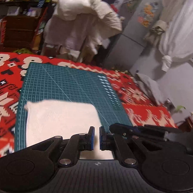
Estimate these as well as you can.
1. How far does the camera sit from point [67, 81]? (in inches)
It's 12.9 inches away.
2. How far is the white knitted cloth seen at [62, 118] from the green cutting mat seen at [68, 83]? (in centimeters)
That's roughly 17.0 centimeters.
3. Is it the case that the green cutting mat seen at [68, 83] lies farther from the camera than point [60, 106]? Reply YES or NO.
YES
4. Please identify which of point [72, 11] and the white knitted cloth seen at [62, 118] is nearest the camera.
Should be the white knitted cloth seen at [62, 118].
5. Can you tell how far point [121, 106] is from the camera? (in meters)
It's 0.353 meters away.
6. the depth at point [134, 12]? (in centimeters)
Depth: 108.7 centimeters.
